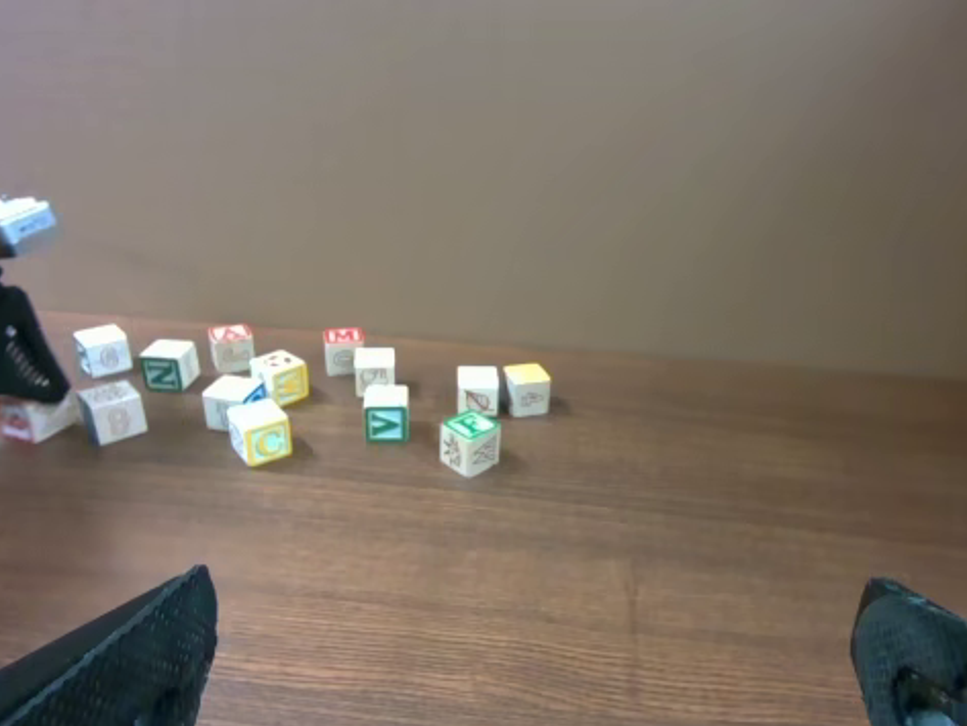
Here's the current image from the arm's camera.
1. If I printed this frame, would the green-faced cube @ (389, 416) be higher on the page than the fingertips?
Yes
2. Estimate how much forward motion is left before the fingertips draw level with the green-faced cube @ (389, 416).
Roughly 33.5 cm
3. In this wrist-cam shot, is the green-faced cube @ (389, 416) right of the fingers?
No
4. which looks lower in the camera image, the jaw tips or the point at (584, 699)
The point at (584, 699)
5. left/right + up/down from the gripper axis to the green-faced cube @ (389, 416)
Left by 10.4 cm / down by 15.2 cm
